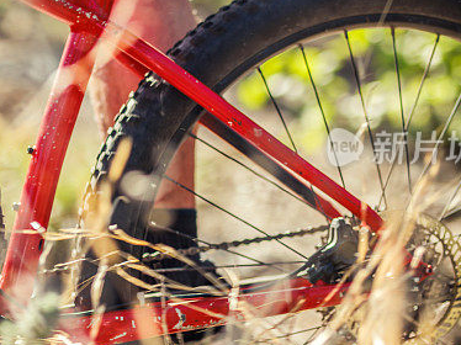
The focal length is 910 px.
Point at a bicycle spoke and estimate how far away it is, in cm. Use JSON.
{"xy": [365, 117], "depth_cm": 111.7}
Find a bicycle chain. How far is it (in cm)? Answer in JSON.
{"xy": [234, 244], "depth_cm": 108.3}
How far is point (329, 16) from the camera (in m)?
1.025
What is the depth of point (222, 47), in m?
1.001
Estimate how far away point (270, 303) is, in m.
1.046
